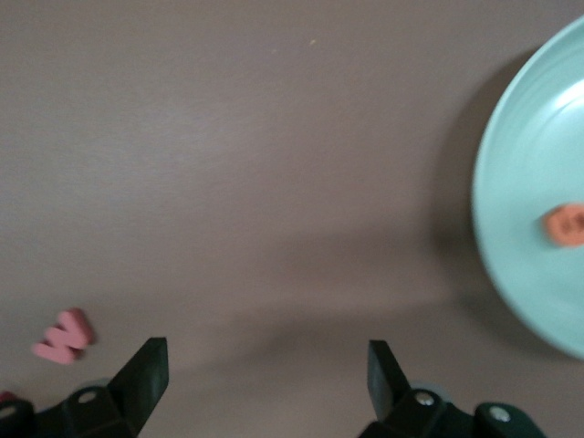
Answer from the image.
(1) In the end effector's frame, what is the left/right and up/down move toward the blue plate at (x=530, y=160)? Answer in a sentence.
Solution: The in-plane displacement from the gripper axis to the blue plate at (x=530, y=160) amounts to 15.0 centimeters right and 9.0 centimeters up.
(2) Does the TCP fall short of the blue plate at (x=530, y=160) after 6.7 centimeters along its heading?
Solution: nope
